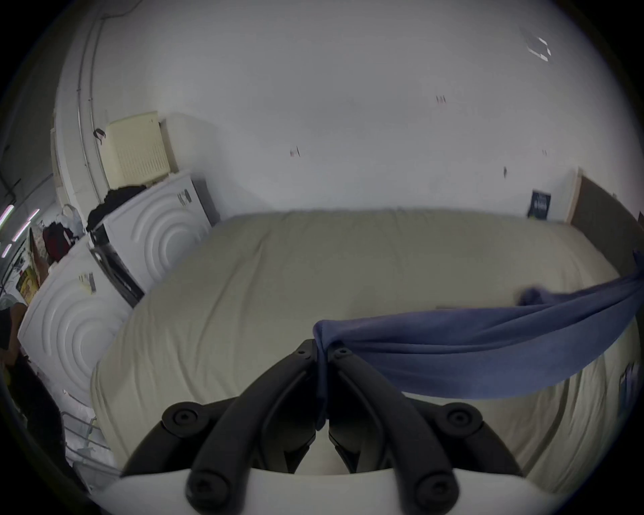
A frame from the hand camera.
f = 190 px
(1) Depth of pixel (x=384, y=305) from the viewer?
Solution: Looks like 15.3 inches.
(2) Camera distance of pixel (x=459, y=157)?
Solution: Roughly 22.9 inches.
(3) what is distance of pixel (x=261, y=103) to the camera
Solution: Roughly 24.4 inches from the viewpoint.
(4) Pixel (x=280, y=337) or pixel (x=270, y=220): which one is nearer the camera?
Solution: Looks like pixel (x=280, y=337).
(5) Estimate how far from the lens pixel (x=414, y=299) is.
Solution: I'd say 15.2 inches.
